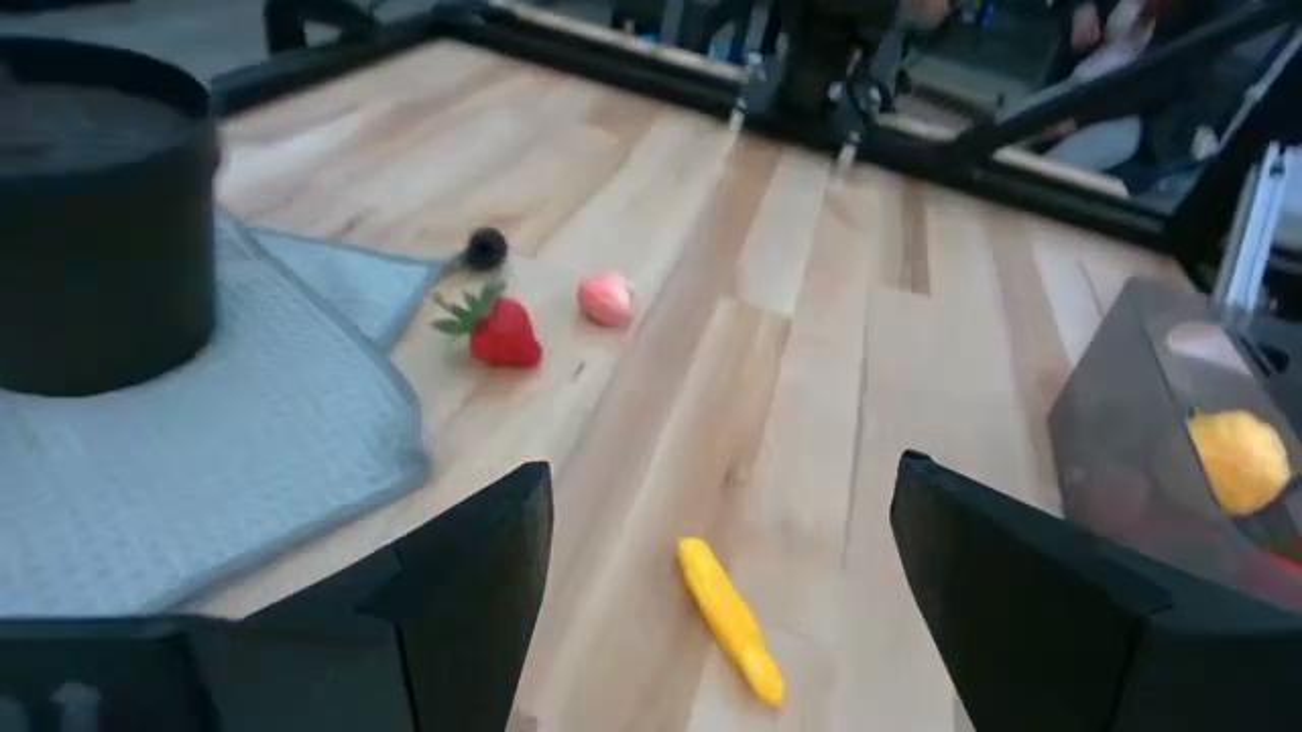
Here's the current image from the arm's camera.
Operator: What is the position of the yellow banana expressed in the camera frame? Axes: x right, y down, z forward. Answer in inches.
Robot: 1.0, 3.4, 9.2
Operator: Determine the vector, in inches, from the camera's origin to the tupperware, with components along x right, y down, z forward.
Robot: 8.1, 1.1, 11.0
